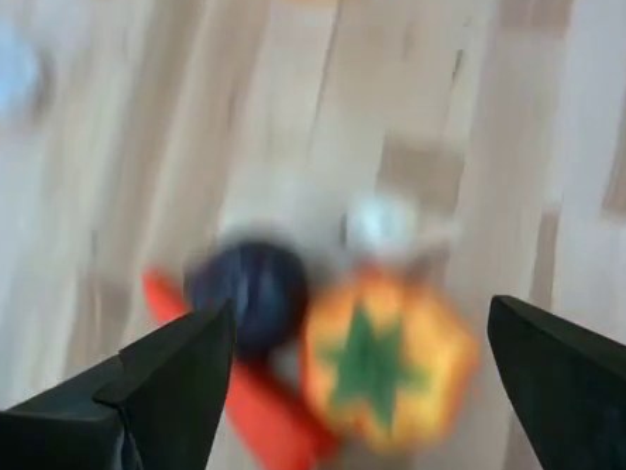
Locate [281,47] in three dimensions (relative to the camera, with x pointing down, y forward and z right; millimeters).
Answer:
(-116, 284, -20)

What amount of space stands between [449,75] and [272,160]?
0.371ft

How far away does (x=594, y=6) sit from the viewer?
25.1 cm

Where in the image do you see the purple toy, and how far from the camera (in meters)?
(248, 288), 0.204 meters

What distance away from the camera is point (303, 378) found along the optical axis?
0.198 meters

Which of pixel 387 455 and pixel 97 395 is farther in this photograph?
pixel 387 455

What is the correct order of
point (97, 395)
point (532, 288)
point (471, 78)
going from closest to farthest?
point (97, 395) < point (532, 288) < point (471, 78)

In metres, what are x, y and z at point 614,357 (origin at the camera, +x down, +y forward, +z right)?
(0.020, 0.072, 0.048)

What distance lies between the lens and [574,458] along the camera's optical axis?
7.5 centimetres

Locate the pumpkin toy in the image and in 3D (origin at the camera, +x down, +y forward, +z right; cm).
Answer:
(385, 362), at (5.1, 18.3, 2.9)

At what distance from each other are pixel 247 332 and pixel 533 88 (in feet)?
0.662

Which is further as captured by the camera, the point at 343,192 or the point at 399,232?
the point at 343,192

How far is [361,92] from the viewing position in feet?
0.884

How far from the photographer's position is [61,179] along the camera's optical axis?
30.1 centimetres

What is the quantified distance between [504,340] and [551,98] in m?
0.201

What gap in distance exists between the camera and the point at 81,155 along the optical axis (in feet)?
0.985

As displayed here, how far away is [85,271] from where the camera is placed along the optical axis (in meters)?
0.287

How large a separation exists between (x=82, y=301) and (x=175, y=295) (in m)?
0.070

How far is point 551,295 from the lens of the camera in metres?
0.233
